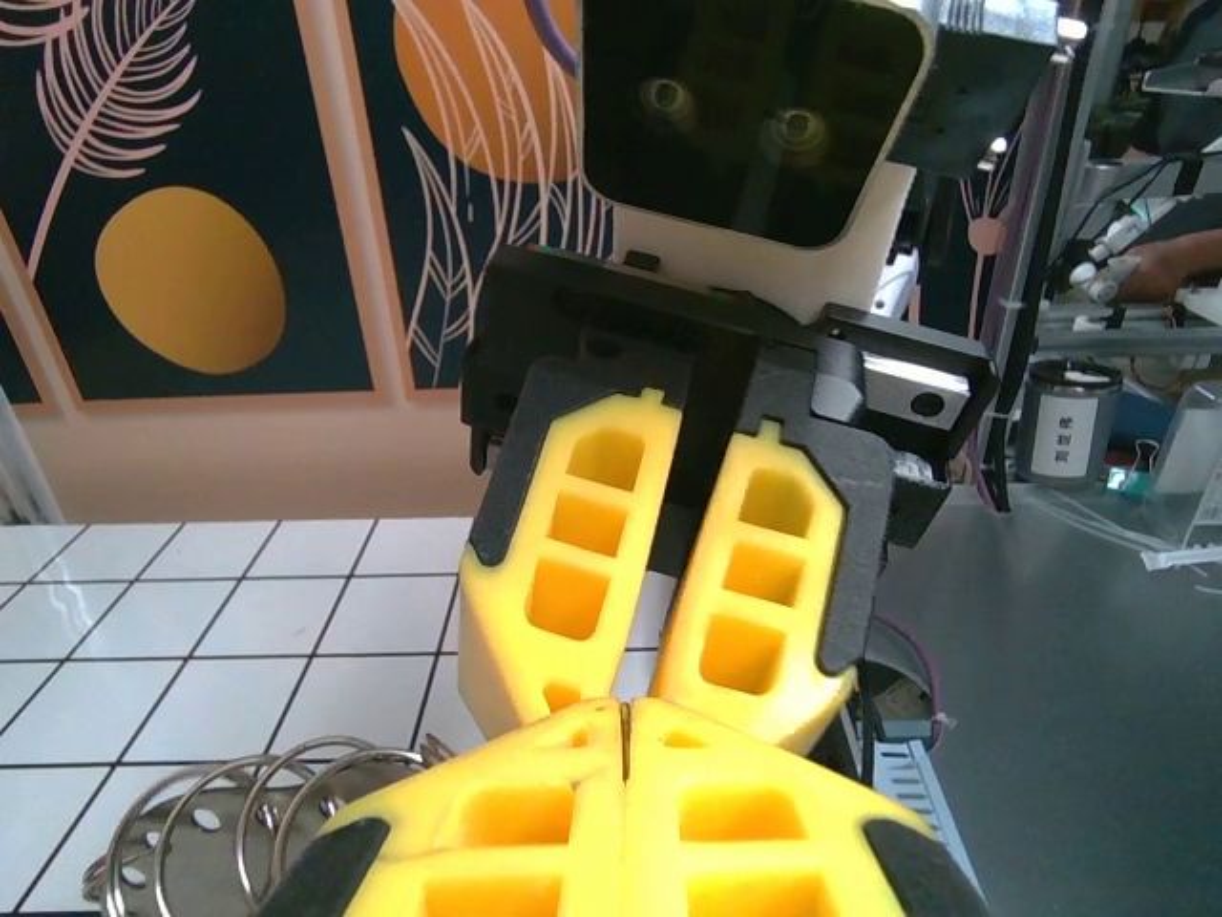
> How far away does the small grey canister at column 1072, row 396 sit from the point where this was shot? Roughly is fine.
71 centimeters
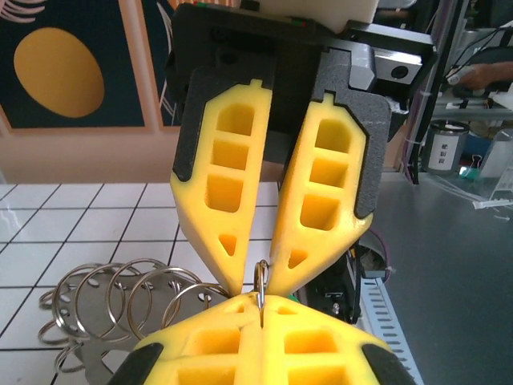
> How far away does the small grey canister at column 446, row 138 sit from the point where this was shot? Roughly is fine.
70 centimeters
